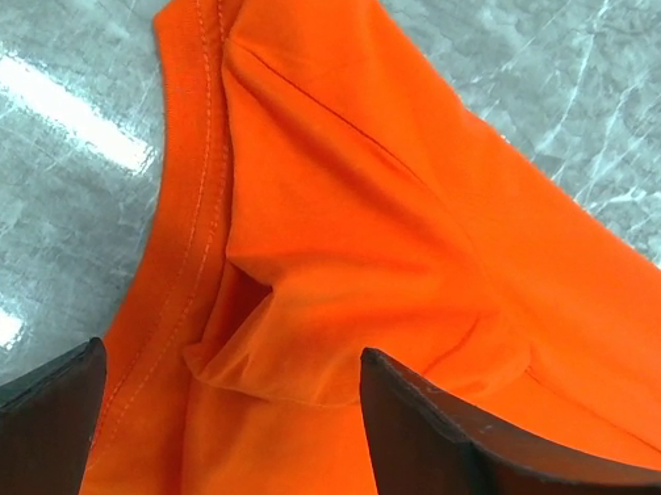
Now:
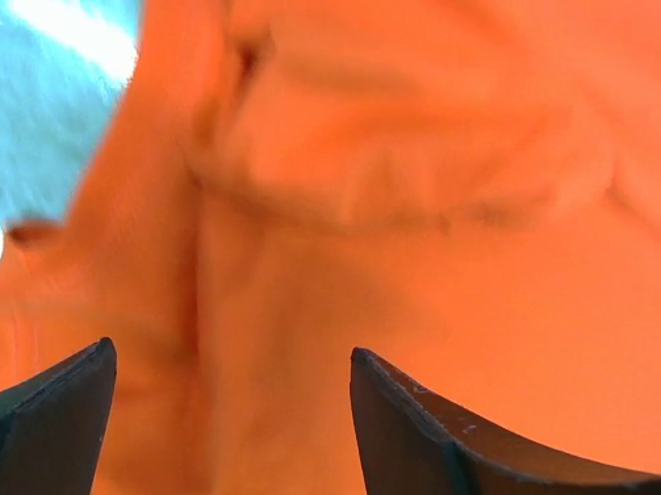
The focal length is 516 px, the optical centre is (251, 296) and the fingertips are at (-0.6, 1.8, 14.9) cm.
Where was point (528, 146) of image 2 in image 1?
[465, 344]
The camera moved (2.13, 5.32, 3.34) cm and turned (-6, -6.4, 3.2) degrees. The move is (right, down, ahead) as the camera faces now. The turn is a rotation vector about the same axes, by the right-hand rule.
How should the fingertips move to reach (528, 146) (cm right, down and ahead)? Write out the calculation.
Same point in image 1: (465, 344)
Lens distortion: small
Corrected for the turn = (465, 344) rotated by (6, 6.4, -3.2) degrees = (536, 277)
Parallax in y = 277 - 146 = 131 px
Pixels from centre = 277 - 296 = -19 px
Depth = (focal length × move down - pixels from centre × move ahead) / parallax = (516 × 5.32 - (-19) × 3.34) / 131 = (2745.12 - (-63.46)) / 131 = 2808.58 / 131 = 21.4 cm
Right of the camera ≈ 11.6 cm
Down from the camera ≈ -6.3 cm
From the fingertips = (right, down, depth) - fingertips = (11.6, -6.3, 21.4) - (-0.6, 1.8, 14.9) = (12.2, -8.1, 6.5) cm
Between the fingers? no
